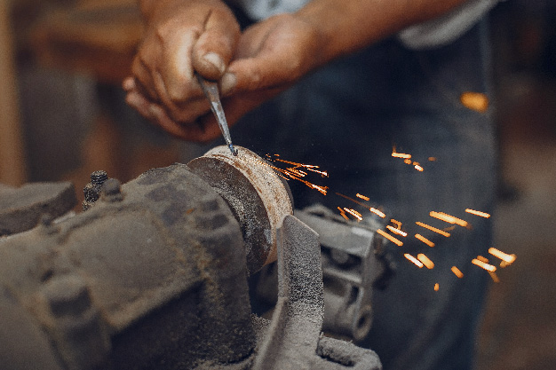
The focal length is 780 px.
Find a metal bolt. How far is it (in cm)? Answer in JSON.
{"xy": [67, 295], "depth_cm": 48.9}
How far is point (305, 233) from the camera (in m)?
0.591
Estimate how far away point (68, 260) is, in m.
0.518
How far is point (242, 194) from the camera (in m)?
0.611
